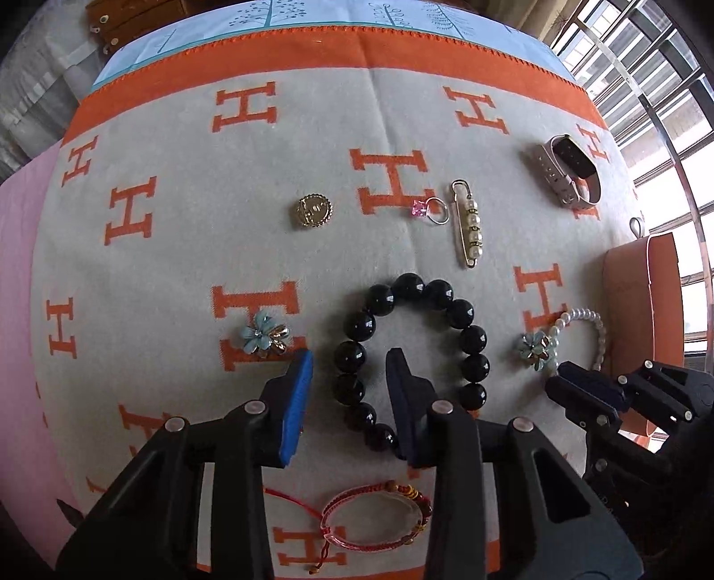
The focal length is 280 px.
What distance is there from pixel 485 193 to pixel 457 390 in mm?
121

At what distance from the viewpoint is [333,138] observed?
0.498 ft

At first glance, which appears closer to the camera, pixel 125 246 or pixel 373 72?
pixel 125 246

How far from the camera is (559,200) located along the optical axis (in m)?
0.162

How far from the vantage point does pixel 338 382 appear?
122 millimetres

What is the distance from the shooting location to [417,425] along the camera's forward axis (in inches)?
2.88

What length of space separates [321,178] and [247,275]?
0.219 feet

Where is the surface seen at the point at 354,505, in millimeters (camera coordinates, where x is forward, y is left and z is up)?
(118, -2, -129)

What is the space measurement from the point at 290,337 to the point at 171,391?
79 mm

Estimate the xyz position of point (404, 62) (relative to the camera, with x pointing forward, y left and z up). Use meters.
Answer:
(0.172, -0.046, 0.181)

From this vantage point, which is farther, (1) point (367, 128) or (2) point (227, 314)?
(1) point (367, 128)

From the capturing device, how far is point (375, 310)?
0.421ft

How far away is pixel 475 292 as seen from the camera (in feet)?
0.470

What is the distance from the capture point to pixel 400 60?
0.172 m

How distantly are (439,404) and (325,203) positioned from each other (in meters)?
0.109

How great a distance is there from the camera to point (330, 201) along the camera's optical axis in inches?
5.70
